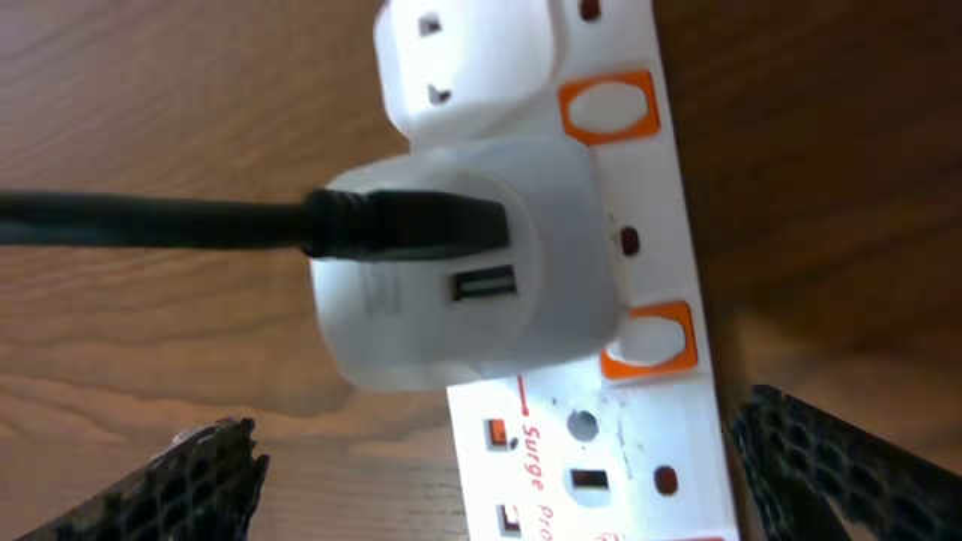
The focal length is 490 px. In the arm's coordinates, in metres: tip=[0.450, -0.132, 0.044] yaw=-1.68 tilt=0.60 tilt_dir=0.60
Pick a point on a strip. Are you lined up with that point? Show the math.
Strip: pixel (603, 450)
Going straight down, the gripper lands at: (523, 410)
Gap right in the picture: about 0.020 m
Gap up in the picture: about -0.008 m
Picture right, in the arm's axes = (cos(yaw), sin(yaw)) = (cos(-1.68), sin(-1.68)) = (-0.109, -0.994)
Picture up, in the arm's axes = (-sin(yaw), cos(yaw)) = (0.994, -0.109)
Move = gap right * picture right + gap up * picture up = 0.020 * (-0.109, -0.994) + (-0.008) * (0.994, -0.109) = (-0.010, -0.019) m
New position = tip + move = (0.450, -0.132) + (-0.010, -0.019) = (0.440, -0.151) m
Length of the move = sqrt((-0.010)^2 + (-0.019)^2) = 0.021 m
Lined up (within 0.02 m)? 0.021 >= 0.02, so no
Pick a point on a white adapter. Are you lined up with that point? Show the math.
White adapter: pixel (468, 278)
Going straight down, the gripper lands at: (523, 410)
Gap right in the picture: about 0.000 m
Gap up in the picture: about 0.032 m
Picture right, in the arm's axes = (cos(yaw), sin(yaw)) = (cos(-1.68), sin(-1.68)) = (-0.109, -0.994)
Picture up, in the arm's axes = (-sin(yaw), cos(yaw)) = (0.994, -0.109)
Move = gap right * picture right + gap up * picture up = 0.000 * (-0.109, -0.994) + 0.032 * (0.994, -0.109) = (0.032, -0.003) m
New position = tip + move = (0.450, -0.132) + (0.032, -0.003) = (0.482, -0.135) m
Length of the move = sqrt(0.032^2 + (-0.003)^2) = 0.032 m
Lined up (within 0.02 m)? 0.032 >= 0.02, so no
